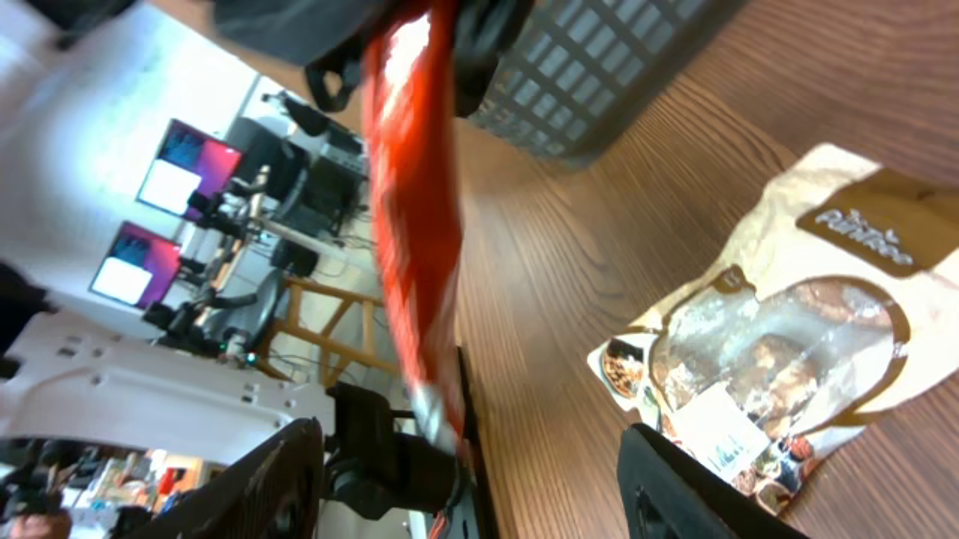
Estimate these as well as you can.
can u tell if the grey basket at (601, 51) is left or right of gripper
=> Right, as far as I can tell.
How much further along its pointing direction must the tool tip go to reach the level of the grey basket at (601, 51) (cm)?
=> I'd say 38.8 centimeters.
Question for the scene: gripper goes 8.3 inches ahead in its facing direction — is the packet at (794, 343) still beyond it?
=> No.
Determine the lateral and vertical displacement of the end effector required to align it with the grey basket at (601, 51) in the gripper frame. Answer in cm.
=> Move the gripper 10.7 centimeters to the right and 6.7 centimeters up.
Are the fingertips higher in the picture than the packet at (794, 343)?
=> No.
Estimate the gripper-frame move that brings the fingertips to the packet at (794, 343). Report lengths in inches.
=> In the end effector's own frame, reaching the packet at (794, 343) takes a move of 7.1 inches to the right, 3.2 inches down and 6.3 inches forward.
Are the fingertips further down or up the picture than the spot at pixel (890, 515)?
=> The fingertips are further up in the picture.
